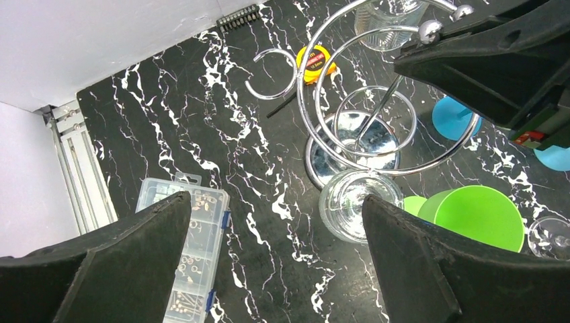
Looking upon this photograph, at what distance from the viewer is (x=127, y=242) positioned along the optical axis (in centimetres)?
8.8

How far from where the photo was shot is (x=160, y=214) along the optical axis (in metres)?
0.114

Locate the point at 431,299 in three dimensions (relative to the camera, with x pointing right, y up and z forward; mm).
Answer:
(43, -38, 82)

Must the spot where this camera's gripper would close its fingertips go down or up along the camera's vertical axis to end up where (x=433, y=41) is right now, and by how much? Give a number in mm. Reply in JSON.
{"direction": "up", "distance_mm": 90}

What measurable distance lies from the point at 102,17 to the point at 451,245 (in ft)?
1.692

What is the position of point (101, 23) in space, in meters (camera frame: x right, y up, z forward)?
(-0.266, 0.210, 0.429)

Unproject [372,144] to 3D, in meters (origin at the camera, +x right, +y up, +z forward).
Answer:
(0.143, 0.031, 0.449)

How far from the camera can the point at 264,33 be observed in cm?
51.3

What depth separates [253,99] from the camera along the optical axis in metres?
0.495

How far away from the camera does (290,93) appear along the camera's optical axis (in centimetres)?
49.2

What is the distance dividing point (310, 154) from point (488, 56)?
12.85 inches

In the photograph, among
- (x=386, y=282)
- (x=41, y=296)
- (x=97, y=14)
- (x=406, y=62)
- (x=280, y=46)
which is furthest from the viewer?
(x=280, y=46)

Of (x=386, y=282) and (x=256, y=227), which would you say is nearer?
(x=386, y=282)

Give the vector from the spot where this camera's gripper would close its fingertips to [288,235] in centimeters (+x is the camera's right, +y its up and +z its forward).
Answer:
(1.5, -9.4, 30.5)

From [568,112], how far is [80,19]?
1.746 ft

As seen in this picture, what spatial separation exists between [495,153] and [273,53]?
0.393 m

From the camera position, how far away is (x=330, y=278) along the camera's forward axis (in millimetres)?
439

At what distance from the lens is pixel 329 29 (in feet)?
1.651

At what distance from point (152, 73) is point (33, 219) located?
0.306 meters

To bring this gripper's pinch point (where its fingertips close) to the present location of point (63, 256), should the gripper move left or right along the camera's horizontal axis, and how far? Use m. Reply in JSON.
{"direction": "left", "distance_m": 0.049}

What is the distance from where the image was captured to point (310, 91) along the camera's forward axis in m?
0.488

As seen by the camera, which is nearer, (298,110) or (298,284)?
(298,284)

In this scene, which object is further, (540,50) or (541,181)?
(541,181)

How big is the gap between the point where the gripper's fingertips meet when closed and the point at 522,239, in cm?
26.9

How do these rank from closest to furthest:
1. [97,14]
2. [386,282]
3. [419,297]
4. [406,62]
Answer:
[419,297] < [386,282] < [406,62] < [97,14]

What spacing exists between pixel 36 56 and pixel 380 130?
539 mm

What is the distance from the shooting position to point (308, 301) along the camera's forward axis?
17.19 inches
